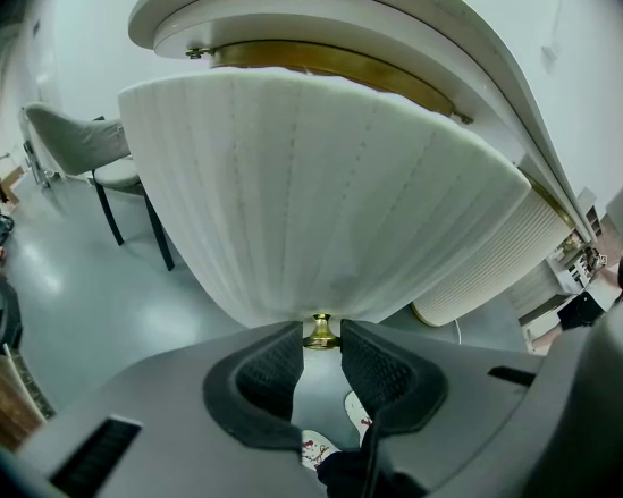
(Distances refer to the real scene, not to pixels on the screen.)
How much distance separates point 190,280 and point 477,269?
1.178 metres

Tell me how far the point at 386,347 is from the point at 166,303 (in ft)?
2.943

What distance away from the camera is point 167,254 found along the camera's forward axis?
689 millimetres

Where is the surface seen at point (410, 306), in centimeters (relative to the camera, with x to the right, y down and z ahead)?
(50.2, 30.5, 78.8)

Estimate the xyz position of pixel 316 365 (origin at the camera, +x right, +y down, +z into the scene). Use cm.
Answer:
(1.3, 43.2, 57.3)

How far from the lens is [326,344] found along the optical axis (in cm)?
11.1

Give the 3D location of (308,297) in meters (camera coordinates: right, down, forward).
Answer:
(-0.002, 0.031, 0.109)

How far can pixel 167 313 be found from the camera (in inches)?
23.75

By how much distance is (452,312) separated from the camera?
23.83 inches

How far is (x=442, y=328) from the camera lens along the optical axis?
0.736 meters

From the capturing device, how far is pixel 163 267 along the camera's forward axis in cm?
72.2

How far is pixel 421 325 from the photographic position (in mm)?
741

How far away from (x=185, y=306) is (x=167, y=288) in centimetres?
14.1

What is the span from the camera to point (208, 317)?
25.15 inches

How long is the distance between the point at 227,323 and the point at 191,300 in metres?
0.202

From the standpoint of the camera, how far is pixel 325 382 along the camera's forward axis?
1.770ft
